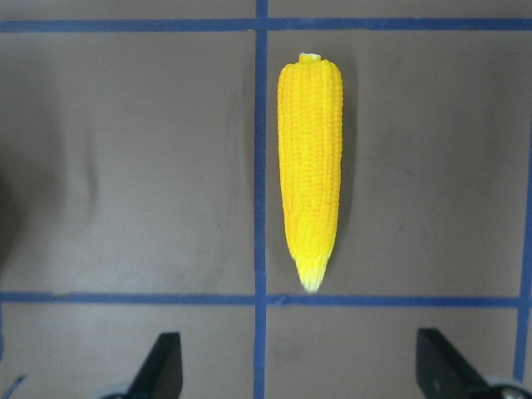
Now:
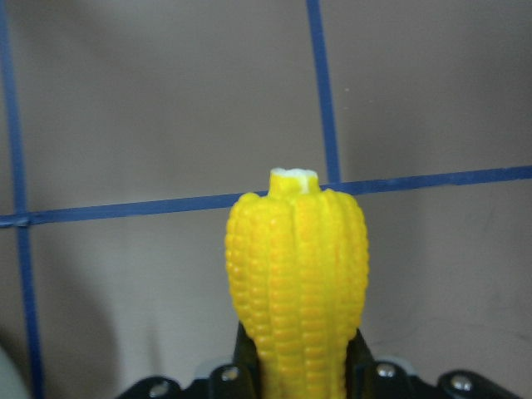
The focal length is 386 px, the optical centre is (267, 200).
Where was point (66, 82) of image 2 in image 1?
out of view
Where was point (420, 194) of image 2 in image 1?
[336, 35]
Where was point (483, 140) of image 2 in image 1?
out of view
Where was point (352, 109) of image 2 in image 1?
out of view
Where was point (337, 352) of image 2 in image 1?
moved
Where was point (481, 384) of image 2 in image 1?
on the gripper
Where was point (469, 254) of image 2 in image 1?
[373, 94]
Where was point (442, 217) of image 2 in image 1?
[354, 58]
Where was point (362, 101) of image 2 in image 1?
out of view
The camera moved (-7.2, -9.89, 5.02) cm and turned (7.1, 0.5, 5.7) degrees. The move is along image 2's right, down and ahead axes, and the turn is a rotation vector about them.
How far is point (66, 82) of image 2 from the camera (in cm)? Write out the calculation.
Match in image 1: out of view, so can't triangulate
Depth: about 29.7 cm
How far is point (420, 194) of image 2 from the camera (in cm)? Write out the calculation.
Match in image 1: (336, 35)
Lens distortion: small
Without the rotation = (336, 35) rotated by (-7.1, -0.5, -5.7) degrees = (316, 84)
Parallax in y = 84 - 194 = -110 px
Pixels from centre = 84 - 200 = -116 px
Depth = (focal length * move down - pixels from centre * move ahead) / parallax = (386 * (-9.89) - (-116) * 5.02) / (-110) = (-3817.54 - (-582.32)) / (-110) = -3235.22 / (-110) = 29.4 cm
